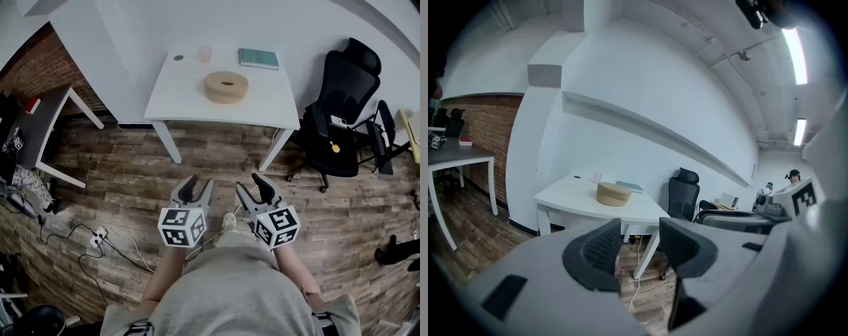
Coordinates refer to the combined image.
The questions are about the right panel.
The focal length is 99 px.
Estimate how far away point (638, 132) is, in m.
1.047
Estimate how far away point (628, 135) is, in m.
1.016
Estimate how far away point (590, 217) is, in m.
0.431
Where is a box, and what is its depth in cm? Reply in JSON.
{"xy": [613, 193], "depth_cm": 54.6}
